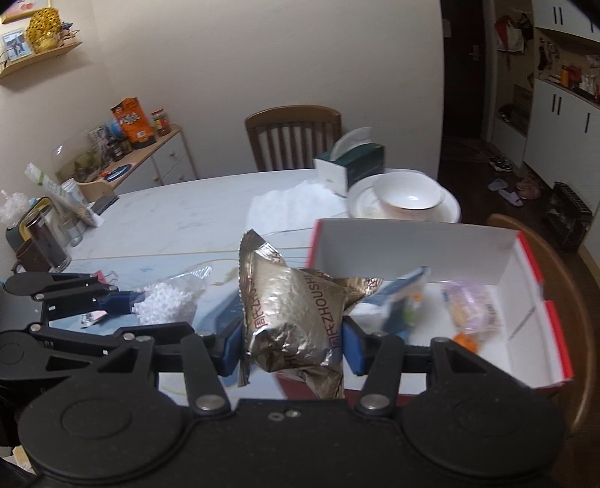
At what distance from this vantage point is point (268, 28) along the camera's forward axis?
0.894 m

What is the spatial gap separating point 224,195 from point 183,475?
0.670 m

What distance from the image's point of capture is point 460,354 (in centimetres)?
7.5

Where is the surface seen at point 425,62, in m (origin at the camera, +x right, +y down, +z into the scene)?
(0.577, -0.849, 0.905)

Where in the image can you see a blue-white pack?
(401, 297)

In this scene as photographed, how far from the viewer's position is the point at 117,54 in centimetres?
93.7

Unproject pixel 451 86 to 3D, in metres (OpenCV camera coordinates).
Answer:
(1.586, -1.710, 2.098)

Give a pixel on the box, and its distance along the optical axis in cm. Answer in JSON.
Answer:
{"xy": [413, 240], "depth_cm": 33.7}

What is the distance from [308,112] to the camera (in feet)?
3.615

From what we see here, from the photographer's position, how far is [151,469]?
0.109 ft

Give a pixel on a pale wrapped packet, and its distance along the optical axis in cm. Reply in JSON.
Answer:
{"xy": [473, 312], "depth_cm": 28.2}

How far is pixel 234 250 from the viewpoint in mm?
502

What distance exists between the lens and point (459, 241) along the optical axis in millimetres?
318

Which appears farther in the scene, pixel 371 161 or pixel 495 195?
pixel 495 195

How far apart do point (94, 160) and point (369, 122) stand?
4.119ft

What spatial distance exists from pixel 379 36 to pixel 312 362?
1.274 metres

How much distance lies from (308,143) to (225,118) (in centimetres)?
42.1

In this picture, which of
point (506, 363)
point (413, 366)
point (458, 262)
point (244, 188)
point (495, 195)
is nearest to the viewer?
point (413, 366)

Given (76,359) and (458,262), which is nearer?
(76,359)

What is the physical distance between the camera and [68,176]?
0.812m
